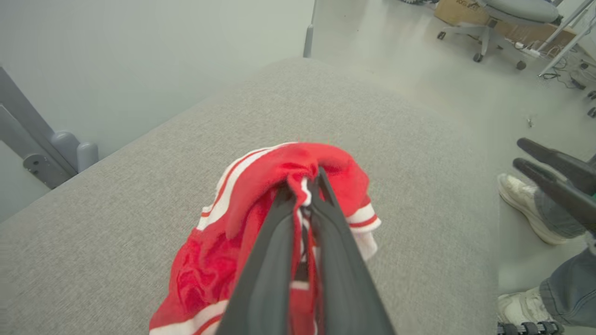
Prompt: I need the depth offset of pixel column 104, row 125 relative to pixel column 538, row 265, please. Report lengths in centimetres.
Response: Looks like -13.7 cm.

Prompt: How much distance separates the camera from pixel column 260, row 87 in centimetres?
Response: The depth is 42.5 cm.

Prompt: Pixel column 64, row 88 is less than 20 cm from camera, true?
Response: nope

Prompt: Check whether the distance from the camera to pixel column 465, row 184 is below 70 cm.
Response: yep

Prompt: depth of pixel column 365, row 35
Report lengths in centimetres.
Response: 181.3 cm.

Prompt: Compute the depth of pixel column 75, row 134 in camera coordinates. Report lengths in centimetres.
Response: Maybe 47.0 cm.

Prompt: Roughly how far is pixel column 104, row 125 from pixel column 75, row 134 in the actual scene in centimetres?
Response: Somewhere around 6.0 cm.

